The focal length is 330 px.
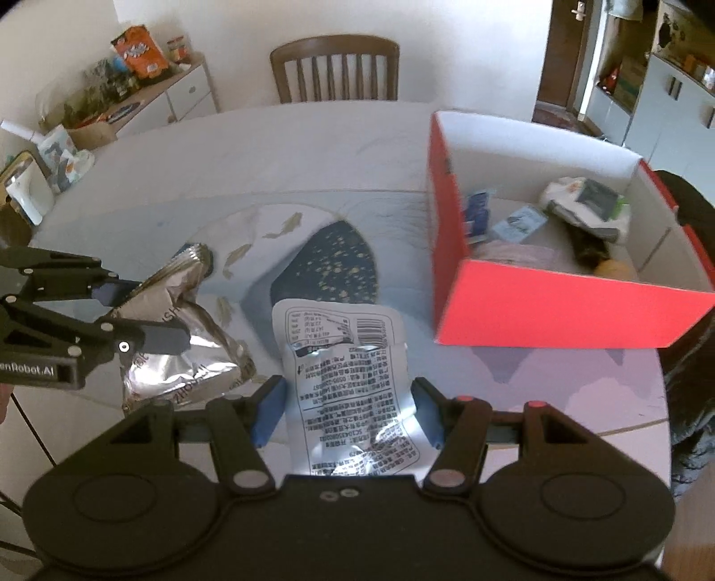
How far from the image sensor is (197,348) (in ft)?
0.528

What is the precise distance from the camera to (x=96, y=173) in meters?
0.517

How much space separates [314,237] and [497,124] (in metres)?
0.235

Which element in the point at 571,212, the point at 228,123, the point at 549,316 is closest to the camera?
the point at 549,316

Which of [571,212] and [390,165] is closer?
[571,212]

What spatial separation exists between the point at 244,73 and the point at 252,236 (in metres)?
1.083

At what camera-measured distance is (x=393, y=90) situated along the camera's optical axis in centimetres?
99.7

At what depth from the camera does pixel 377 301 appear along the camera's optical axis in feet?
0.981

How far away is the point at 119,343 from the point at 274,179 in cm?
34.9

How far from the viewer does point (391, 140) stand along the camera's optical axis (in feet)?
1.513

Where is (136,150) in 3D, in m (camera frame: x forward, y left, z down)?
(0.539, 0.457, -0.334)

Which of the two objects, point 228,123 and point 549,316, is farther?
point 228,123

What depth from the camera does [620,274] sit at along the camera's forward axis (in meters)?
0.246

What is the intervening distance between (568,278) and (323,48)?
1150 millimetres

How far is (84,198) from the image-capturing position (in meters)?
0.468

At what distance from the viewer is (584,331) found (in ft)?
0.749

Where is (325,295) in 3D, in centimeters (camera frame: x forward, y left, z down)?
(30.6, 2.6, -1.2)

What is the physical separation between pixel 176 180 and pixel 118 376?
0.324 meters

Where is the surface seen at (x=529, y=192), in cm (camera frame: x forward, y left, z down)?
(35.2, -21.7, -14.2)

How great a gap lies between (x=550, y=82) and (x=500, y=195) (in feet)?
9.424

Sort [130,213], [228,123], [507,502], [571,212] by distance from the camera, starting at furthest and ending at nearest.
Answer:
[228,123], [130,213], [571,212], [507,502]

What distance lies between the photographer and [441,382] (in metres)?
0.253
